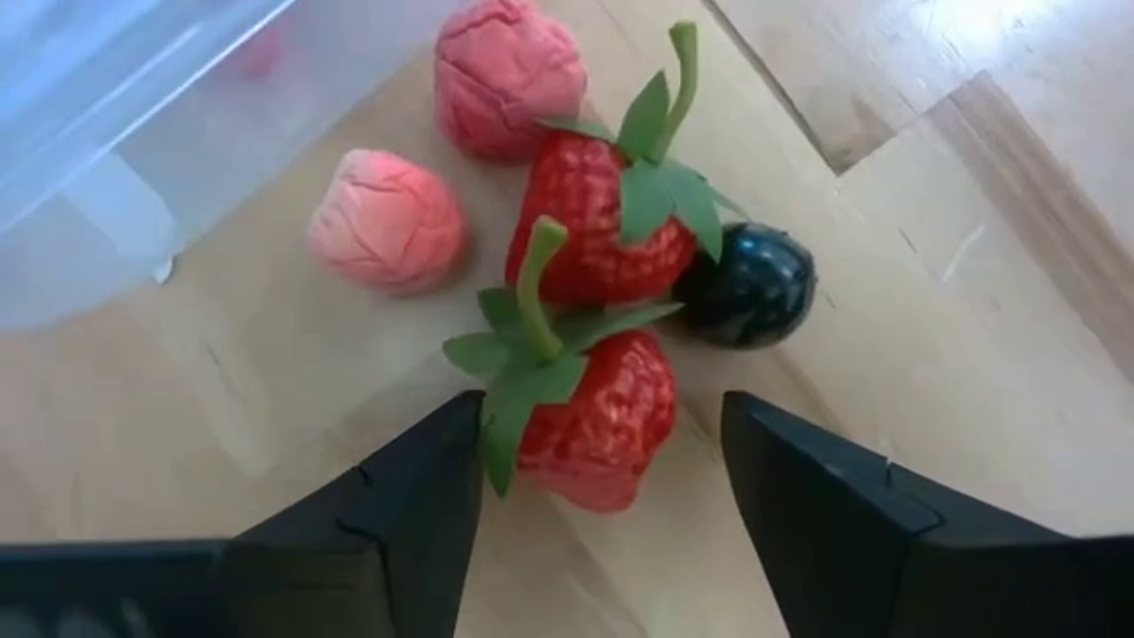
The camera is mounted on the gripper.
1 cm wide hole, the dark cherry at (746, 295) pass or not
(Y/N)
N
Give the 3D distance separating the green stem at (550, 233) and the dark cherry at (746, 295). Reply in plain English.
The green stem at (550, 233) and the dark cherry at (746, 295) are 3.6 cm apart.
